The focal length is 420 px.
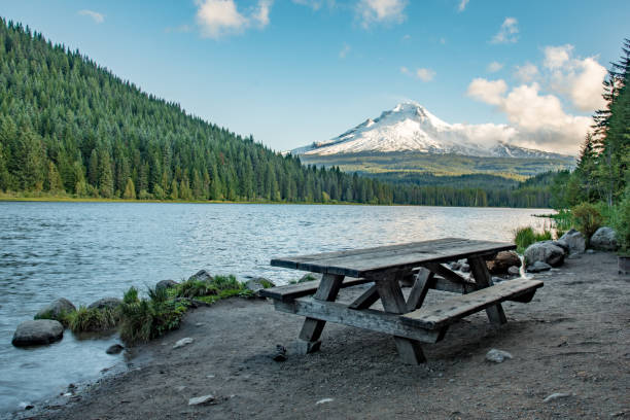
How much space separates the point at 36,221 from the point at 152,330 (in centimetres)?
3945

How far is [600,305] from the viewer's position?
26.5ft

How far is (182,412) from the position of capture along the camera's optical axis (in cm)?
490

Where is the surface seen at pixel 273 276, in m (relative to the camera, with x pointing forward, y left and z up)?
(16.69, 1.65, -2.62)

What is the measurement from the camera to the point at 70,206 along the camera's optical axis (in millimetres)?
75562

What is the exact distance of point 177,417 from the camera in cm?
479

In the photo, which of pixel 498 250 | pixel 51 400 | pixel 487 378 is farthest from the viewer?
pixel 498 250

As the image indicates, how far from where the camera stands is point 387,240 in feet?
111

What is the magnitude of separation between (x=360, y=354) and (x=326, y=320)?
83 centimetres

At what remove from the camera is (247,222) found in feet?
165

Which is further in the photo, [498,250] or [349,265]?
[498,250]

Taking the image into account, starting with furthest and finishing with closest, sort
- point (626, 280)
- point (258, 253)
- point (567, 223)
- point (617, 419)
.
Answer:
point (567, 223), point (258, 253), point (626, 280), point (617, 419)

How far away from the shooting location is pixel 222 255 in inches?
910

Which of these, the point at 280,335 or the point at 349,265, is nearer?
the point at 349,265

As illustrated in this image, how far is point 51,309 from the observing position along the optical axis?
32.7 ft

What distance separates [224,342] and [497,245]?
17.7 feet

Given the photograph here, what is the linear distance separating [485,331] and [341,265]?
3127 millimetres

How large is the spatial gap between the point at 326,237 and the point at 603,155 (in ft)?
115

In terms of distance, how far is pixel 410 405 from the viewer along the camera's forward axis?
14.2 feet

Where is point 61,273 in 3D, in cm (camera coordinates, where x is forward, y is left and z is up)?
(1703, 1023, -255)

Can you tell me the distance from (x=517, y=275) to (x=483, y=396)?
1170cm

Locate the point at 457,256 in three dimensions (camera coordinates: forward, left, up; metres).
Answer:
(6.50, -2.19, -0.72)
